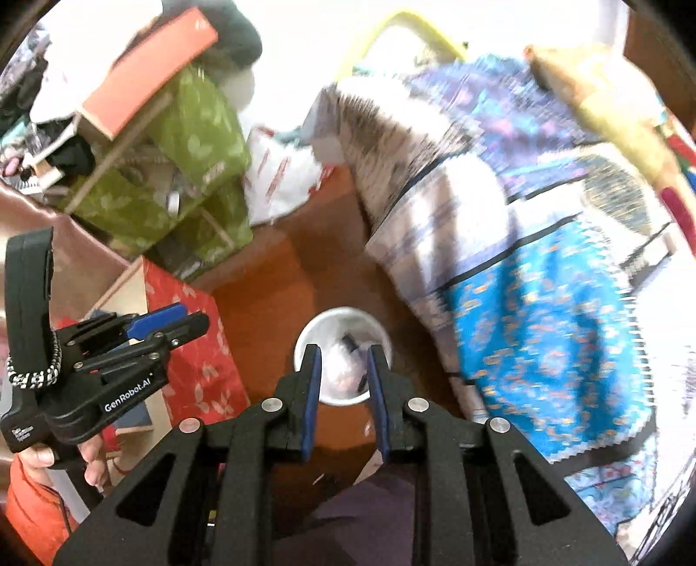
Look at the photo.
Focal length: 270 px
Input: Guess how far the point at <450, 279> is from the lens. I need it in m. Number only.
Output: 0.27
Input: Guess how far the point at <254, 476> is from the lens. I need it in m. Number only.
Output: 0.05
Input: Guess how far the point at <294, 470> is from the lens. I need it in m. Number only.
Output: 0.59
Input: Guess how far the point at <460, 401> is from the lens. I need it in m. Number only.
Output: 0.30
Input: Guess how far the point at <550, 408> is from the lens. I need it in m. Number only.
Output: 0.20
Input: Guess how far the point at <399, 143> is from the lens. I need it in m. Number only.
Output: 0.27
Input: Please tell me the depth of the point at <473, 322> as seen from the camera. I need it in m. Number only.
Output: 0.26
